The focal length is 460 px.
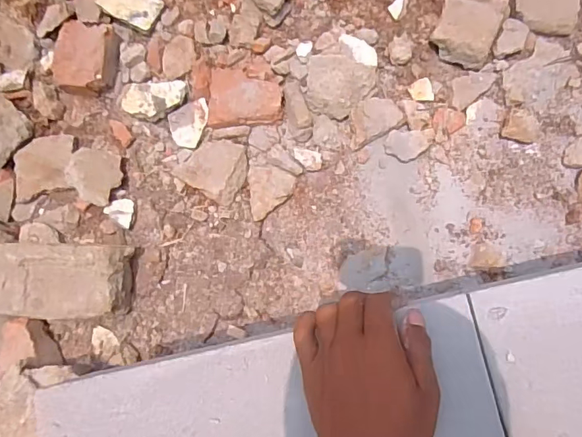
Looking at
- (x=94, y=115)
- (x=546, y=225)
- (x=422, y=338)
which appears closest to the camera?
(x=422, y=338)

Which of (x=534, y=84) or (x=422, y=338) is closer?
(x=422, y=338)

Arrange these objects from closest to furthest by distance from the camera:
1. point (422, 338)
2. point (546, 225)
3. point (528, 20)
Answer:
point (422, 338) → point (546, 225) → point (528, 20)

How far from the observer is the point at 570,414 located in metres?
0.327

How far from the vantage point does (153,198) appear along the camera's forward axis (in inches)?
25.33

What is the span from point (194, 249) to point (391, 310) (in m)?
0.347

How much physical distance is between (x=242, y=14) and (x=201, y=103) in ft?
0.463

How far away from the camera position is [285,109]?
2.076ft

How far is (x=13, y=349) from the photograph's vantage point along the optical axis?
1.933 ft

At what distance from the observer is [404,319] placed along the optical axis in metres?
0.330

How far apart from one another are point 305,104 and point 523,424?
1.453 ft

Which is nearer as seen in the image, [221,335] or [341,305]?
[341,305]

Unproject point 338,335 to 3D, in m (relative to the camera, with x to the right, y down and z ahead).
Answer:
(0.035, 0.085, 0.331)

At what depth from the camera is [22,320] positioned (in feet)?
1.968

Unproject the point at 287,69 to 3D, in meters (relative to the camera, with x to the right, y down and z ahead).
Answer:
(-0.004, -0.206, 0.637)

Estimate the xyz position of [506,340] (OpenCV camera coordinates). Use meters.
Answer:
(0.163, 0.092, 0.342)

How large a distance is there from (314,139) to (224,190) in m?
0.140

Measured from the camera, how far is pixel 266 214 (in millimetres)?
611

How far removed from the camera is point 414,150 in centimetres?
59.0

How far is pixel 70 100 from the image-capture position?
68.4 cm

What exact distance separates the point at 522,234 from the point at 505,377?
27.2cm

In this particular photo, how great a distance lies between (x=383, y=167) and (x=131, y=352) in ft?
1.357

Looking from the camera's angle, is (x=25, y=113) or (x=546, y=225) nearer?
(x=546, y=225)
